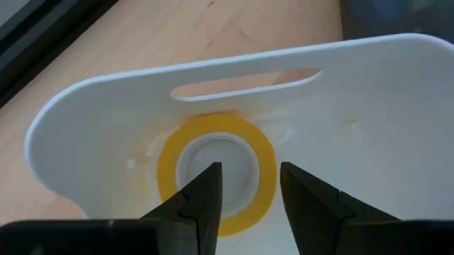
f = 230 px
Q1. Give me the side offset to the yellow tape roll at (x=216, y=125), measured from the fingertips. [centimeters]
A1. 1.7 centimeters to the left

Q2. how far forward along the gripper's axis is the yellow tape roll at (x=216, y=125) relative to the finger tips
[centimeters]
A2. 1.4 centimeters

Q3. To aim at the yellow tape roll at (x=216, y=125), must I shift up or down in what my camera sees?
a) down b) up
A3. b)

